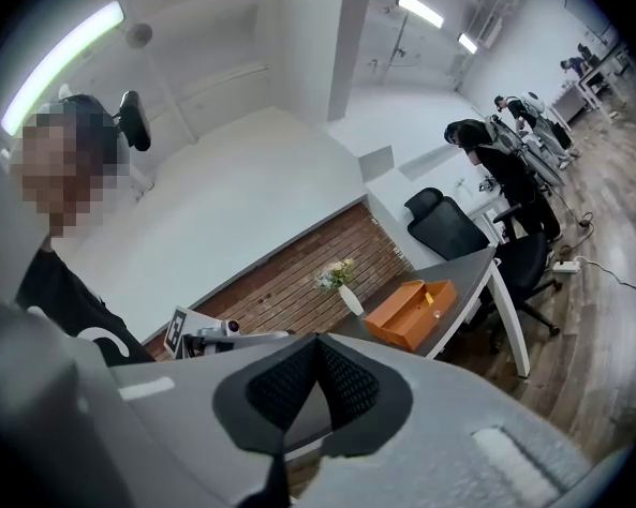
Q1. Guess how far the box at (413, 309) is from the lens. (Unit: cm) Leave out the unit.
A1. 50.2

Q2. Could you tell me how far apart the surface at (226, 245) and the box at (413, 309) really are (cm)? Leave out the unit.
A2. 112.1

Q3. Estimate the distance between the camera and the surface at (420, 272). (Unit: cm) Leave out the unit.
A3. 84.0

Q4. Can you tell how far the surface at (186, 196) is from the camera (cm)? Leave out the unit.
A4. 109.3

